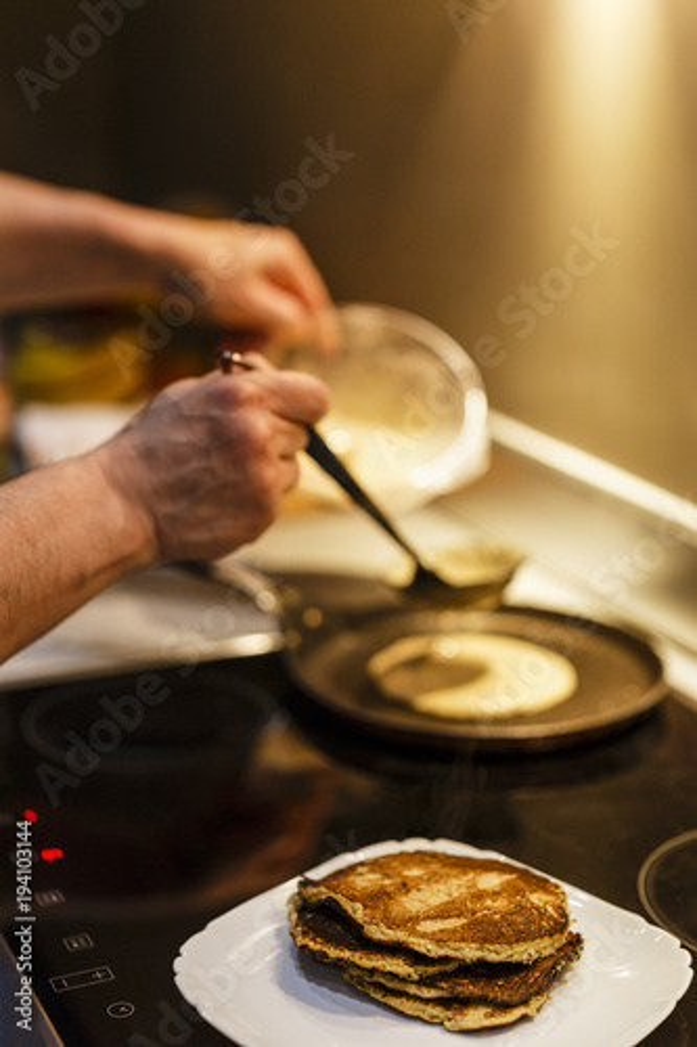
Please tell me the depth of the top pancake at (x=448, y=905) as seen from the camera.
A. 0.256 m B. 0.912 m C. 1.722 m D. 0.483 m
B
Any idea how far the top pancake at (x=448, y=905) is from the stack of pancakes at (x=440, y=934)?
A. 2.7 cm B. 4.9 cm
A
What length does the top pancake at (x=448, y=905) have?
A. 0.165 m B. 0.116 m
B
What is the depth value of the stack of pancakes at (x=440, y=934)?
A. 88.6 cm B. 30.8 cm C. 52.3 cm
A
